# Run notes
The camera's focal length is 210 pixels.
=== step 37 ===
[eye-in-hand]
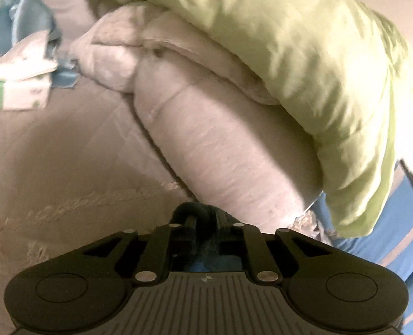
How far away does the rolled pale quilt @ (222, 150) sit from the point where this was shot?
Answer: 9 inches
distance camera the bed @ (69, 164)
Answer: 8 inches
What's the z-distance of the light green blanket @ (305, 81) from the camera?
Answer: 6 inches
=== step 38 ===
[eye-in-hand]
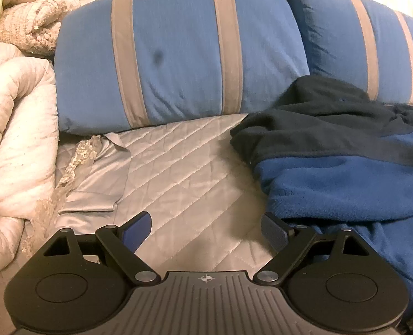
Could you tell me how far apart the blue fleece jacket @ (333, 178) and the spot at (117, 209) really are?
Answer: 11 inches
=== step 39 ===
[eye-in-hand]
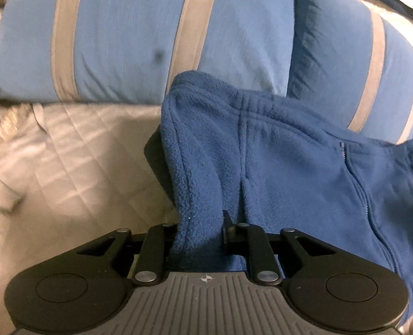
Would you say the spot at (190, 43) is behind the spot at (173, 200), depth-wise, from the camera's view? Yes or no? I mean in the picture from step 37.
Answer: no
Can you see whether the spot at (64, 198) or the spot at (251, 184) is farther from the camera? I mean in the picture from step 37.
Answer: the spot at (251, 184)
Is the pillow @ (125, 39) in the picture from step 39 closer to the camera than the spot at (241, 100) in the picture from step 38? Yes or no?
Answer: yes
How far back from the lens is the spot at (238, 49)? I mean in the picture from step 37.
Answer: 7 inches
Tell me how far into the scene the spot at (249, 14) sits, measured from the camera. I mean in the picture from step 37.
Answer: 5 inches
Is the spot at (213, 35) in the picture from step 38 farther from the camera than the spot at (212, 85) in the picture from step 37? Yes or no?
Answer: yes
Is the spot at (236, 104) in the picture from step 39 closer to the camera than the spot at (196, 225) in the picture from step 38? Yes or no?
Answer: yes
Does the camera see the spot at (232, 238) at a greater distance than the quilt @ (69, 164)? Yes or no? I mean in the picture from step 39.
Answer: no
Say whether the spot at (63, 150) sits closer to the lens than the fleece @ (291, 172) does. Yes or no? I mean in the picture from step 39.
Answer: no
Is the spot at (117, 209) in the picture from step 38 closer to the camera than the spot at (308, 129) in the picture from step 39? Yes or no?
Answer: no
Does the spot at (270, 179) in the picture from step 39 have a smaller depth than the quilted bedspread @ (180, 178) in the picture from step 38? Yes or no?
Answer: yes
